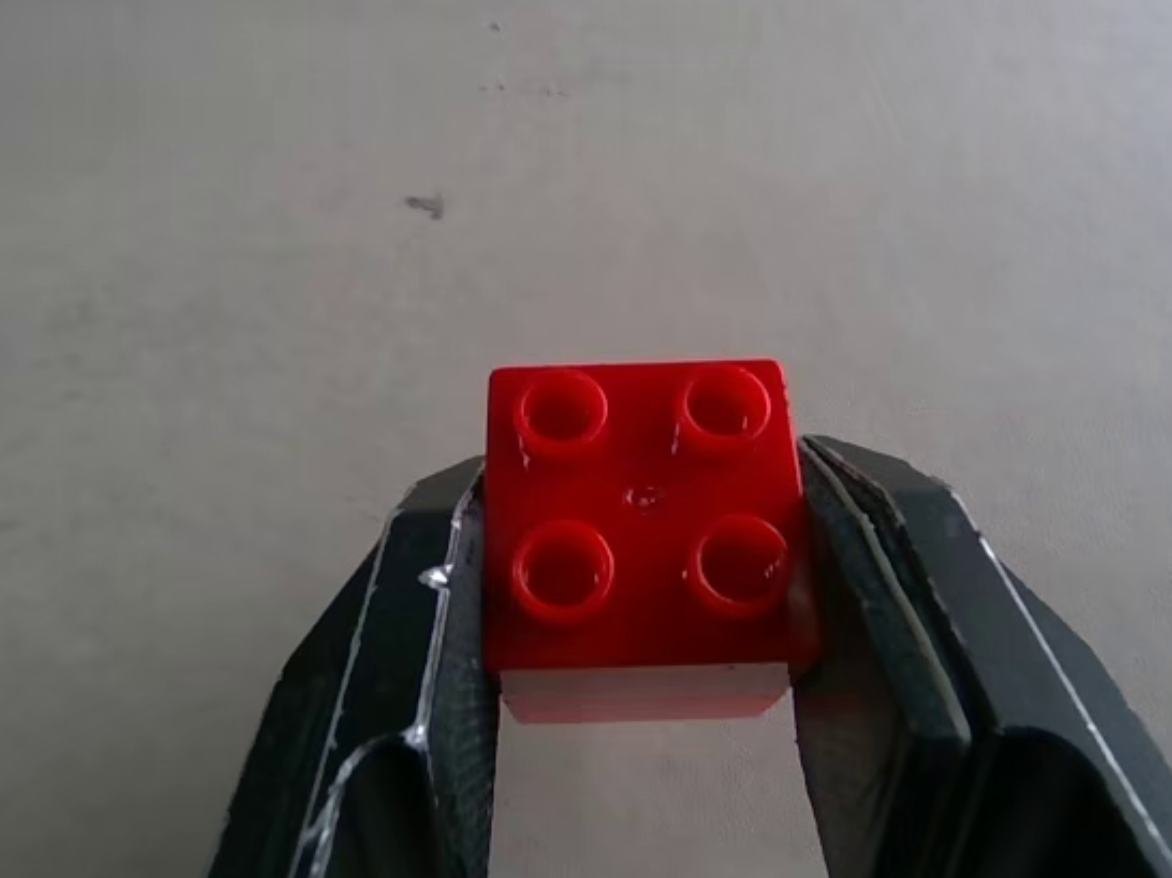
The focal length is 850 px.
**The red cube width?**
about 30 millimeters

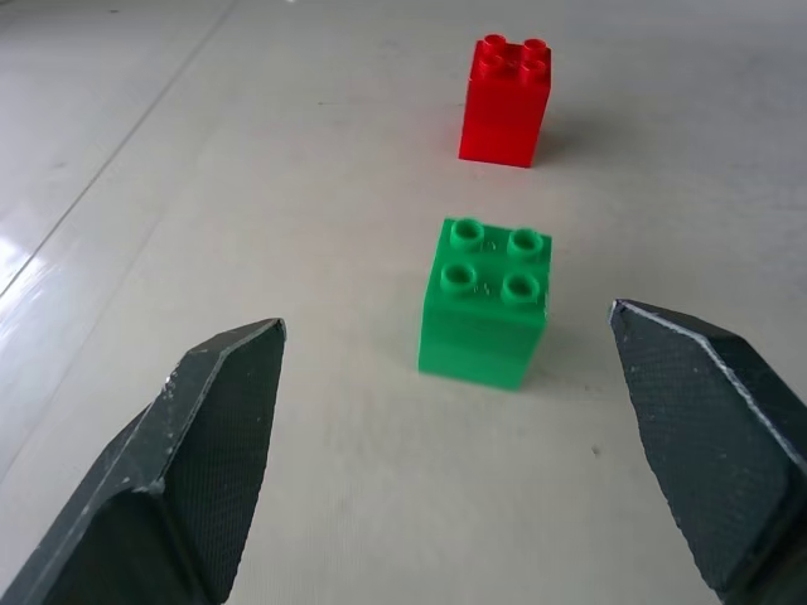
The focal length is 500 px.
**The cube @ x=483, y=324 width?**
about 30 millimeters

